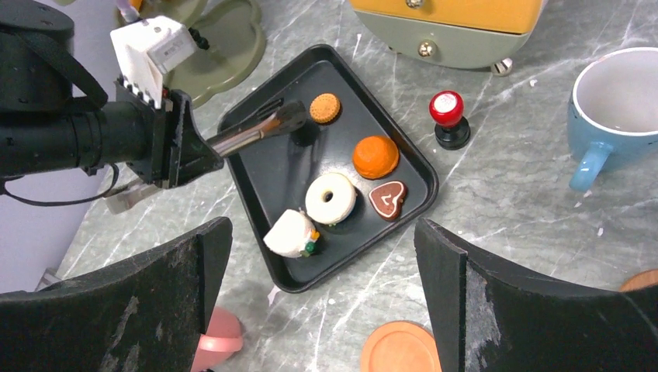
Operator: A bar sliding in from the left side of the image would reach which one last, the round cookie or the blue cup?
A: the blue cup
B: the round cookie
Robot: A: the blue cup
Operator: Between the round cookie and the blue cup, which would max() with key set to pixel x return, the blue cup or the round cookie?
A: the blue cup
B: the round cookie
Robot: A: the blue cup
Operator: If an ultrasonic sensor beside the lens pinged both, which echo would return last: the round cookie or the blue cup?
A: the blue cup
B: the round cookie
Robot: B: the round cookie
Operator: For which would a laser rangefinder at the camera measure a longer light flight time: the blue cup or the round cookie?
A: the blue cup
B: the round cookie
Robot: B: the round cookie
